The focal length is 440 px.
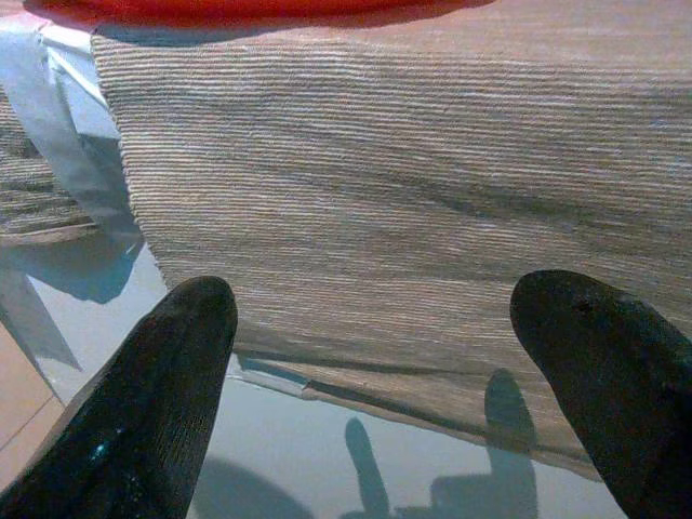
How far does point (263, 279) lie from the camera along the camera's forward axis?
0.161 metres

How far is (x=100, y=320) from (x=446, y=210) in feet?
0.808

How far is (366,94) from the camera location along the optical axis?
0.115 m

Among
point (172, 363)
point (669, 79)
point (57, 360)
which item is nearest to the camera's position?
point (172, 363)

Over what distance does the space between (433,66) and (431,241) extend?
0.171 ft

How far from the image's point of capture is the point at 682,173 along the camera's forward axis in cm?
10.2

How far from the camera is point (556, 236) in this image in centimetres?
12.2

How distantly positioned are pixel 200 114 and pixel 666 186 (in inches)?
5.05

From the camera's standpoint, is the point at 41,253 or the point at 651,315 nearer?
the point at 651,315

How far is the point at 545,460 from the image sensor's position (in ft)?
0.658

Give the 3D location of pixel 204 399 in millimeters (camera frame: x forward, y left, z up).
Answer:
(78, 26, -27)

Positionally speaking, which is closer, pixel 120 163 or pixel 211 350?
pixel 211 350

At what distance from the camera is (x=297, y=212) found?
0.141 metres

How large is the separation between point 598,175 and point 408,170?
0.159 ft

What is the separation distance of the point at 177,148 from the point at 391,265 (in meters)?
0.080

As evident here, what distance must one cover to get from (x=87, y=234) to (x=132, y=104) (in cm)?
9.5

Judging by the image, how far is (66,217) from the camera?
193 millimetres

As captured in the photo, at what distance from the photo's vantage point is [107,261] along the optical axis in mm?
230

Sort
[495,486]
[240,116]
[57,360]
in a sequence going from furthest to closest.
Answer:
[57,360]
[495,486]
[240,116]

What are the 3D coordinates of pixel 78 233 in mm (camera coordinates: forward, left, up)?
(202, 127, 10)

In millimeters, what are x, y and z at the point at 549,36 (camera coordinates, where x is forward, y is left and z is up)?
(108, -51, 55)

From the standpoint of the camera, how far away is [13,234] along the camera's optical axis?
0.198 m

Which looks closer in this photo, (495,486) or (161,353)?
(161,353)
